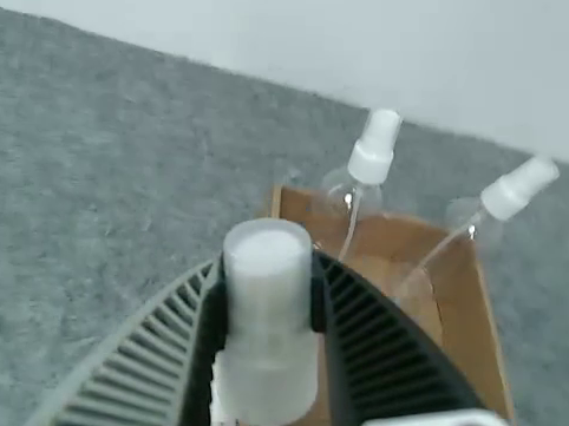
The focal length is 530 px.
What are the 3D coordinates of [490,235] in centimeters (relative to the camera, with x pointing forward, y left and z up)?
(34.6, -13.5, -1.5)

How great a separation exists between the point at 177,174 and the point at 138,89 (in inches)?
3.70

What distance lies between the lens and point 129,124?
1.352 ft

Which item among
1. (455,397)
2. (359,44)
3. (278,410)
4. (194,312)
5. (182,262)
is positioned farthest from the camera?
(359,44)

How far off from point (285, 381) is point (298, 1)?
1.229ft

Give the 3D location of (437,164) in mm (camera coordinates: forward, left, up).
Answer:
(507, -147, 47)

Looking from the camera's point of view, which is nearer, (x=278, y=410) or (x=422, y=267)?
(x=278, y=410)

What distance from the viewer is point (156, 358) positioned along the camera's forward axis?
0.095 meters

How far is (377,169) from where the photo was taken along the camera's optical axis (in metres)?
0.298

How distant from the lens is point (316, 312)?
0.127 m

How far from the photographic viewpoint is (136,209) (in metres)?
0.365

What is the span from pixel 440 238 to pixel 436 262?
0.027 m

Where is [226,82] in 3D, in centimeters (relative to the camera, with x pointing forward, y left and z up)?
(48.2, 5.3, 11.9)

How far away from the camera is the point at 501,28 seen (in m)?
0.463

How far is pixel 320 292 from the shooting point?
4.85 inches

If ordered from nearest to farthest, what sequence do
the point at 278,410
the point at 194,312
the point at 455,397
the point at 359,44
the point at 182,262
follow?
1. the point at 455,397
2. the point at 194,312
3. the point at 278,410
4. the point at 182,262
5. the point at 359,44

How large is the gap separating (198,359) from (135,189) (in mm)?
294

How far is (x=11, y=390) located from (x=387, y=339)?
0.243 metres

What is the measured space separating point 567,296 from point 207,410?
1.415 ft

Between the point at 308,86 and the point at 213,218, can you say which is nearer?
the point at 213,218

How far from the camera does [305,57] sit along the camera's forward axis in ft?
1.586

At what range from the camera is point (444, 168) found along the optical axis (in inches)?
20.00

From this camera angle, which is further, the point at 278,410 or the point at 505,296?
the point at 505,296
